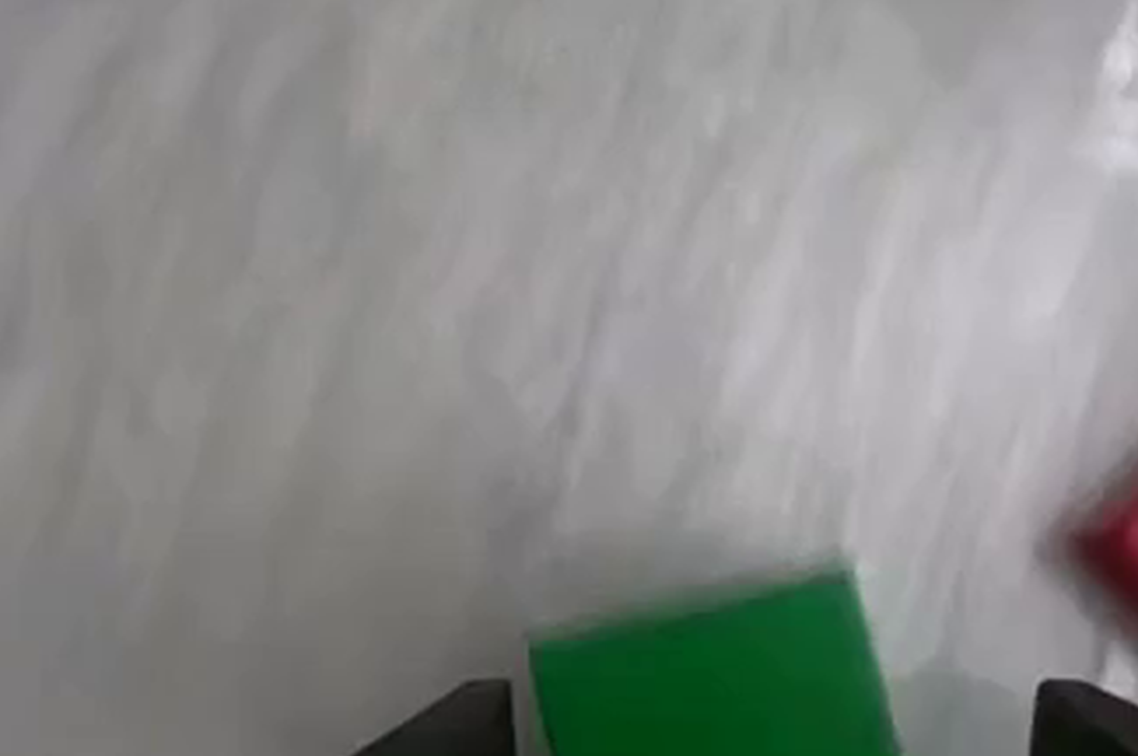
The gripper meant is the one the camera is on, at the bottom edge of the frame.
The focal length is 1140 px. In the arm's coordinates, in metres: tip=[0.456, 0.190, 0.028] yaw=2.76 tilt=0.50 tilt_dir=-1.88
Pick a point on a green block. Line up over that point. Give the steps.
Green block: pixel (719, 754)
Going straight down, the gripper lands at: (759, 732)
Offset right in the image ≈ -0.004 m
Offset up in the image ≈ -0.001 m
Image right, in the arm's axes = (cos(yaw), sin(yaw)) = (cos(2.76), sin(2.76)) = (-0.928, 0.372)
Image up, in the arm's axes = (-sin(yaw), cos(yaw)) = (-0.372, -0.928)
Move = offset right × image right + offset up × image up = -0.004 × (-0.928, 0.372) + (-0.001) × (-0.372, -0.928) = (0.004, -0.001) m
New position = tip + move = (0.456, 0.190) + (0.004, -0.001) = (0.460, 0.189) m
Length of the move = √(0.004² + (-0.001)²) = 0.004 m
Lined up to begin with (within 0.02 m)? 0.004 < 0.02, so yes
